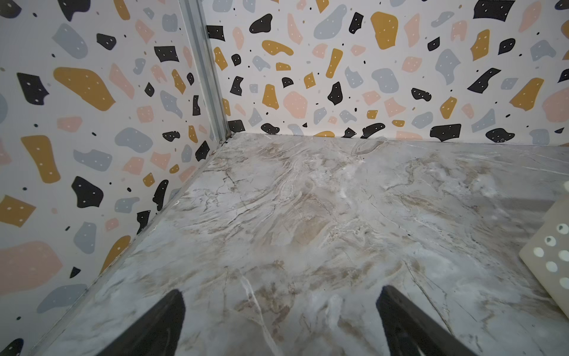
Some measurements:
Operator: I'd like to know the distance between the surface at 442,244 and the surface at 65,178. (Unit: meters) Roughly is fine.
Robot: 0.45
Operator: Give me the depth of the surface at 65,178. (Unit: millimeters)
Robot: 239
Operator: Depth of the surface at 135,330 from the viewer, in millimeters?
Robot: 69
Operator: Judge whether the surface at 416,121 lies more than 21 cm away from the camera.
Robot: Yes
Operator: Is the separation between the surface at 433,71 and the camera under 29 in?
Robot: Yes
